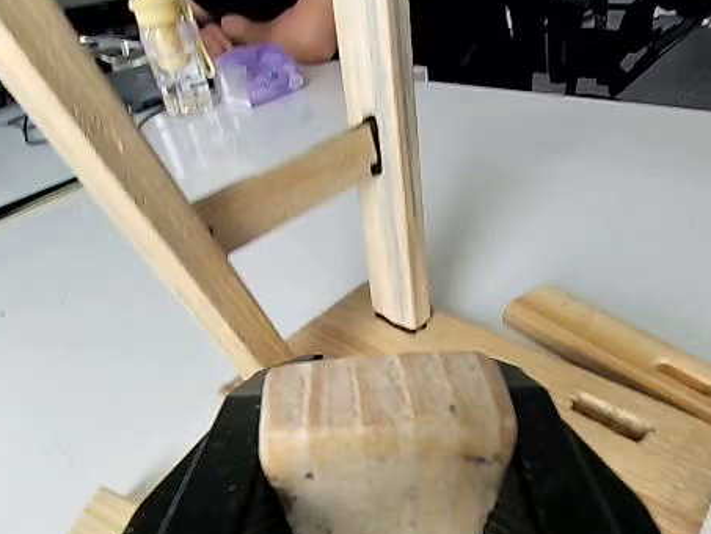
The depth of the surface at (620, 314) is 31.0 cm.
Seen from the camera, the surface at (104, 478) lies at a depth of 25.8 cm.
In camera coordinates, the surface at (38, 47) has a depth of 15.3 cm.
